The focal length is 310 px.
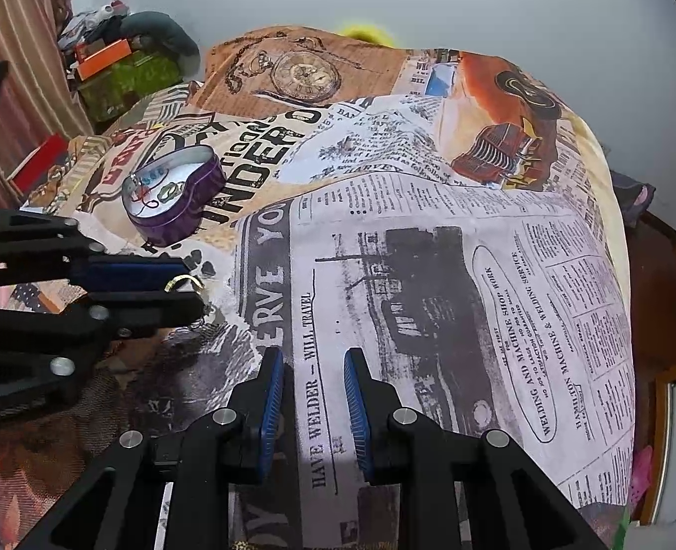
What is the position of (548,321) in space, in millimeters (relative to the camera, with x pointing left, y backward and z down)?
(-139, -165, 29)

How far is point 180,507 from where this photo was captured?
4.1cm

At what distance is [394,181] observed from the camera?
0.699ft

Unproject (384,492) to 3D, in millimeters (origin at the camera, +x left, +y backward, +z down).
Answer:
(-20, -95, 82)

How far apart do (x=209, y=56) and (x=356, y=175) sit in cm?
55.9

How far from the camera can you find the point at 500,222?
208mm

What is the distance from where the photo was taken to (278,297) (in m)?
0.160

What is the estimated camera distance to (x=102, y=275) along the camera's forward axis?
0.353ft

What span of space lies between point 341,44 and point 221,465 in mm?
746

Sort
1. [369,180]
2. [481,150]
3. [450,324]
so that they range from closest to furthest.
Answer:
1. [450,324]
2. [369,180]
3. [481,150]

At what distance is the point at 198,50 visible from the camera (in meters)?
1.221

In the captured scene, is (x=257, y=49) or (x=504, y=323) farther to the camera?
(x=257, y=49)

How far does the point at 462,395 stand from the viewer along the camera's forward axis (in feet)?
0.439

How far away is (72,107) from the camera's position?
1030 millimetres

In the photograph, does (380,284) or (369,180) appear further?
(369,180)

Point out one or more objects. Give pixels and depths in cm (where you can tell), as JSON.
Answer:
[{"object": "tin", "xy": [192, 216], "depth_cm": 23.2}, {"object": "striped curtain", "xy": [20, 27]}]

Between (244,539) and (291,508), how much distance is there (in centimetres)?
2.2

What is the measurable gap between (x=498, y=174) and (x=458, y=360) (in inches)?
8.85
